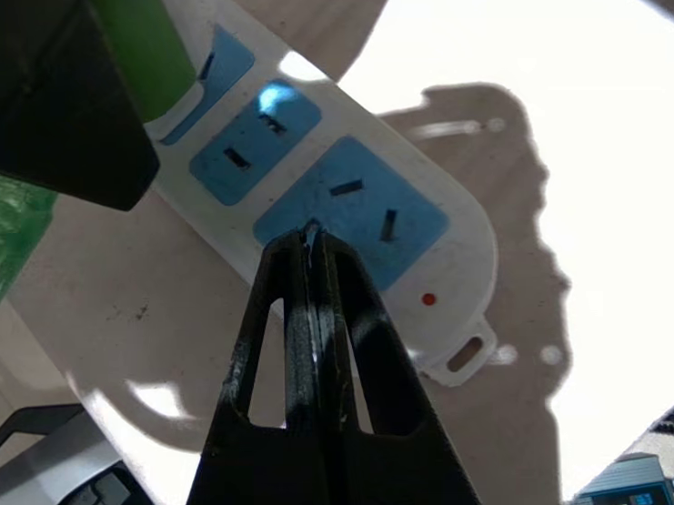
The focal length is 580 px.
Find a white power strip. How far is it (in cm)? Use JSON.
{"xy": [276, 129], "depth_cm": 16.0}
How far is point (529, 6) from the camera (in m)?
0.180
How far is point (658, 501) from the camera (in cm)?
76.3
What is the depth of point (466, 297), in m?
0.144
